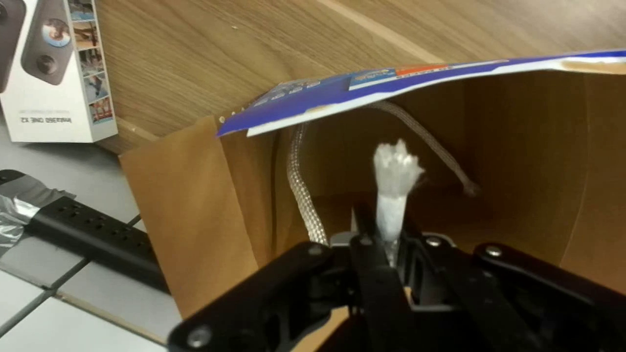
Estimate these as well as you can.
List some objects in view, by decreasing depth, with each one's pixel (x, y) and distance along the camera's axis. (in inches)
1. white camera box: [55, 87], 17.2 in
2. brown cardboard box: [545, 150], 11.6 in

